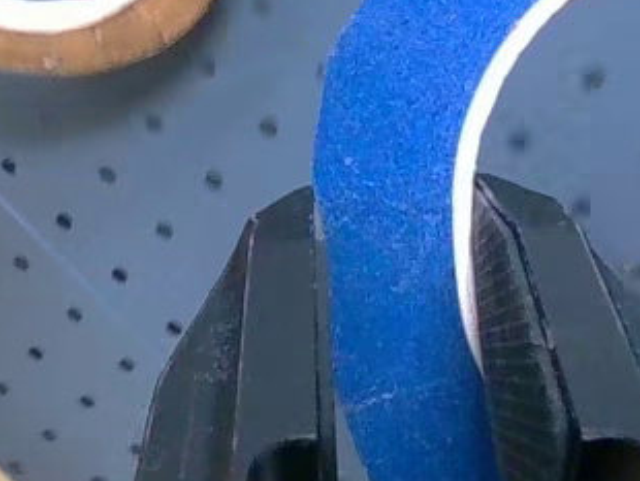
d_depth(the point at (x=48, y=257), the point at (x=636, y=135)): 58 millimetres
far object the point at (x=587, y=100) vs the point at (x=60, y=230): The point at (x=60, y=230)
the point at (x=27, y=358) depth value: 277 millimetres
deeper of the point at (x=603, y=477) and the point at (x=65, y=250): The point at (x=65, y=250)
